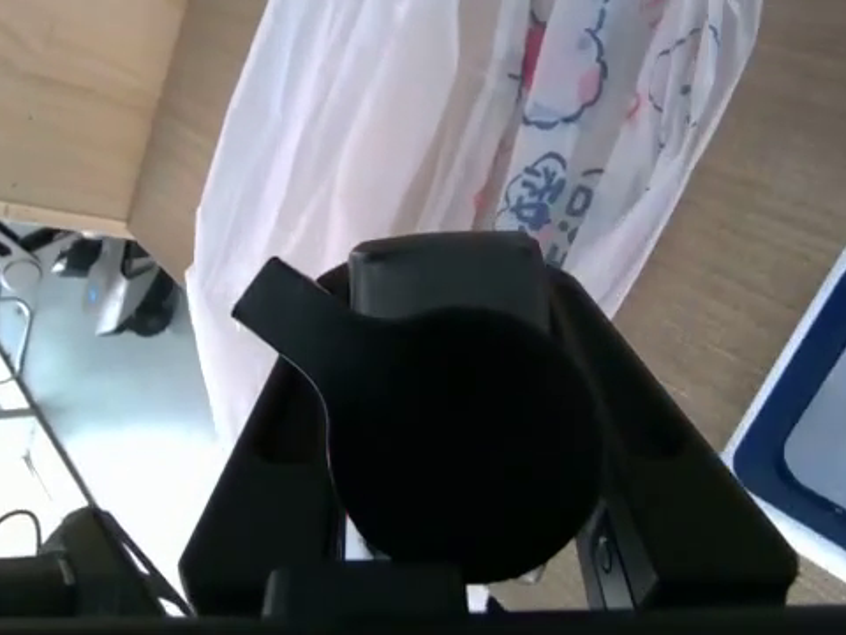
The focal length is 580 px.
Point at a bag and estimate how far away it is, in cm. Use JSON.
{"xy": [436, 115], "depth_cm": 33.5}
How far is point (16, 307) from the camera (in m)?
2.89
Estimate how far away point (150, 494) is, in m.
1.97
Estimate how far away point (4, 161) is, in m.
0.53
